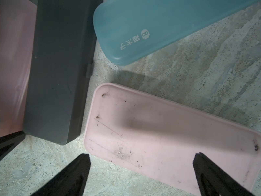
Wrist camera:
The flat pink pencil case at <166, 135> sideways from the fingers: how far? 31 mm to the right, approximately.
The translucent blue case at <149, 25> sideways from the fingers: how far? 13 mm to the right, approximately.
